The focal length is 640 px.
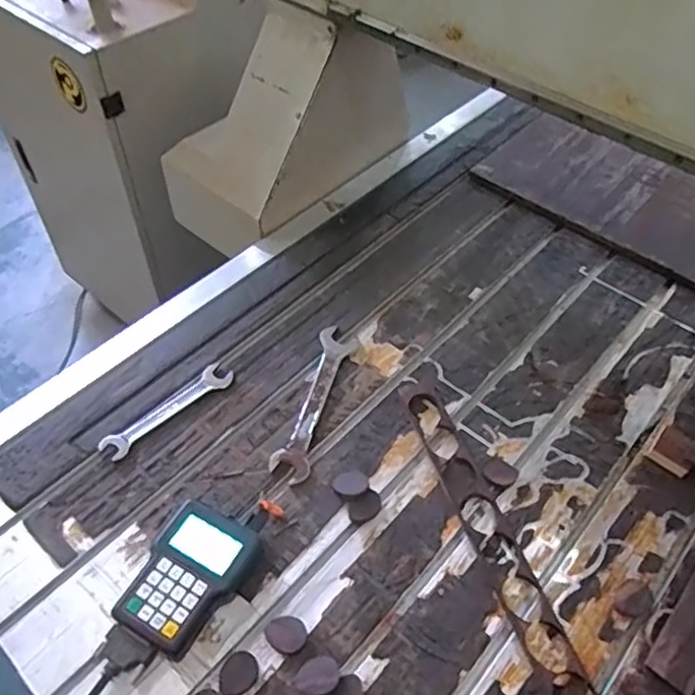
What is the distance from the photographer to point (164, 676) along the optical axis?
651mm

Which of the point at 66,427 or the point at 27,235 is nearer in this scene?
the point at 66,427

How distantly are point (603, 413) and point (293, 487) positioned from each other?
1.405 ft

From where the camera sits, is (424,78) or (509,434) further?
(424,78)

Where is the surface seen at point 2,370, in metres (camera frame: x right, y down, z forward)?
(-0.977, 0.065, 1.816)

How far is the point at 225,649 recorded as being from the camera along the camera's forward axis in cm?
67.1

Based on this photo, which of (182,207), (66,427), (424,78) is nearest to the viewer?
(66,427)

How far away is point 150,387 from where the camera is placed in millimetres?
874

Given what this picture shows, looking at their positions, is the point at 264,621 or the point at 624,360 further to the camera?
the point at 624,360

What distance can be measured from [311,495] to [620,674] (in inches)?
15.01

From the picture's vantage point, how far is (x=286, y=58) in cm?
101.9

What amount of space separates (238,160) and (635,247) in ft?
2.232

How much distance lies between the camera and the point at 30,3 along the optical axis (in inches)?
48.85

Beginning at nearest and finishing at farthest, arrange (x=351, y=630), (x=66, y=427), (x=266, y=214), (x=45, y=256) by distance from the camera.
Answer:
(x=351, y=630), (x=66, y=427), (x=266, y=214), (x=45, y=256)

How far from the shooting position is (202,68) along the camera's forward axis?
128.6cm

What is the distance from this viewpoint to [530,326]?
96.7 centimetres

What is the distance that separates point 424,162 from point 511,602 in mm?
822

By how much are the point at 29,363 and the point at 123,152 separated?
0.861 m

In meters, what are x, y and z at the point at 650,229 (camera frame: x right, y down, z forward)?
(0.514, -0.201, 1.086)

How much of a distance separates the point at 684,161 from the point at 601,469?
14.95 inches

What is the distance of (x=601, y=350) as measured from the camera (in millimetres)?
940

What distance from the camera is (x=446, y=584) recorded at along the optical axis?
28.21 inches

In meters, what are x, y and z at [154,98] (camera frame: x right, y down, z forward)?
(-0.374, -0.485, 1.247)
